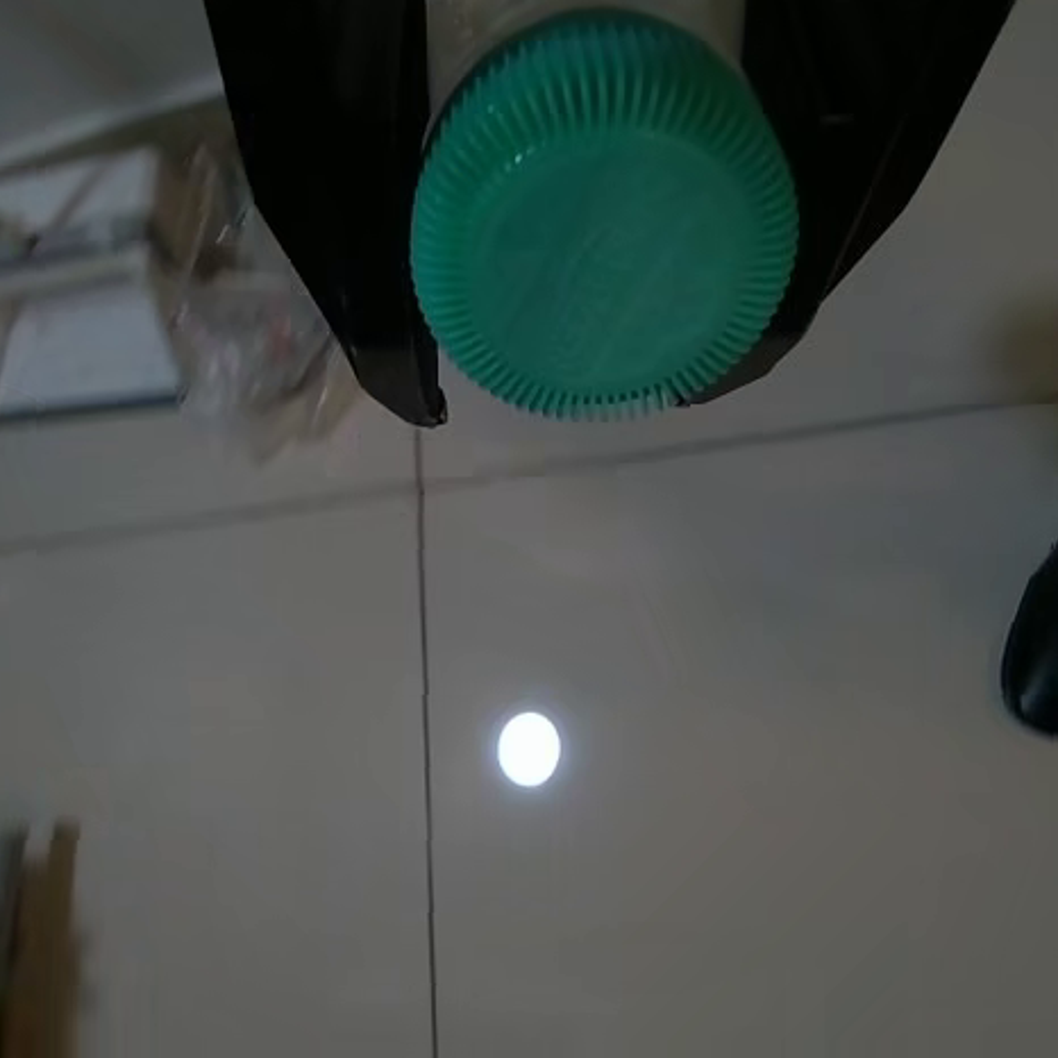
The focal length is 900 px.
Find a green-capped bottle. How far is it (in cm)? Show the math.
Position in the image: (602, 246)
Opposite edges: (414, 213), (798, 213)
Span in pixels = 798 - 414 = 384 px
Physical span ≈ 2.9 cm
Distance from the camera = focal length * physical span / span in pixels = 900 * 2.9 / 384 = 6.8 cm
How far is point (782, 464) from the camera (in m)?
0.592
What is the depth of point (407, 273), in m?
0.077
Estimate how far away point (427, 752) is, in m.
0.647
